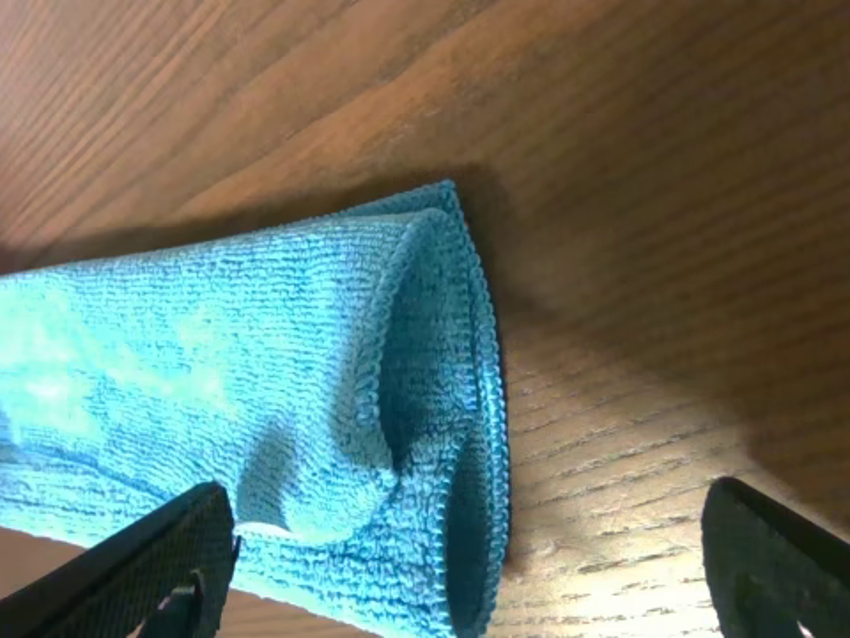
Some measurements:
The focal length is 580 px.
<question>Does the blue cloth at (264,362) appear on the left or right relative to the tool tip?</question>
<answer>left</answer>
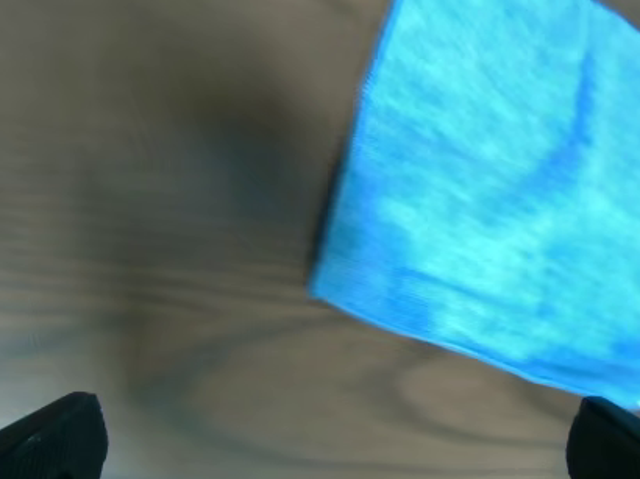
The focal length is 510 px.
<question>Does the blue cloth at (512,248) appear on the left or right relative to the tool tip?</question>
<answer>right</answer>
